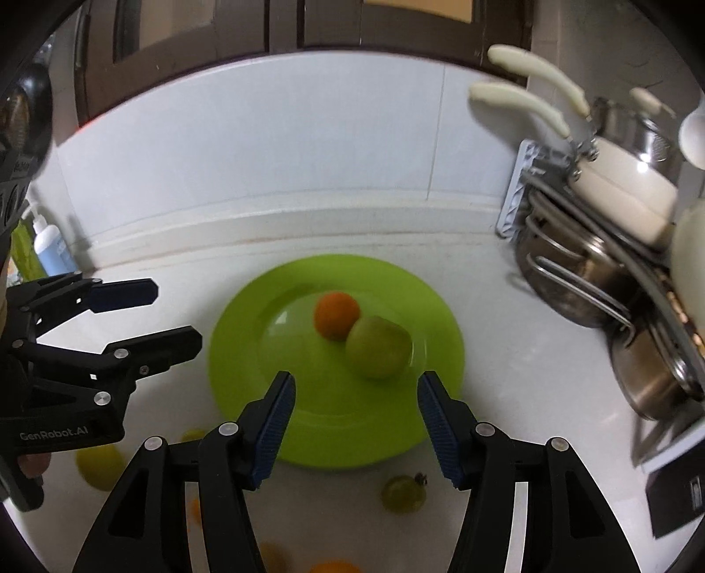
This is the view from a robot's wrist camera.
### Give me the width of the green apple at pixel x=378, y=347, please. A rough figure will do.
5 cm.

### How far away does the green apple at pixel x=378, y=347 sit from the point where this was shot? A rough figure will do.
19 cm.

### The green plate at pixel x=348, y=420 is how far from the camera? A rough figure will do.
19 cm.

